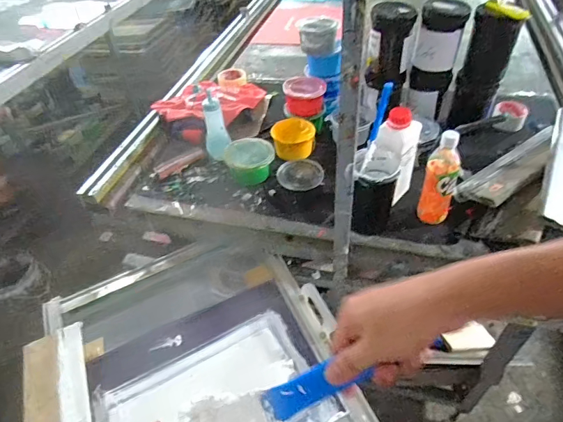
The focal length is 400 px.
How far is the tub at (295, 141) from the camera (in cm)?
105.3
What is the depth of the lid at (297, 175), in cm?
101.5
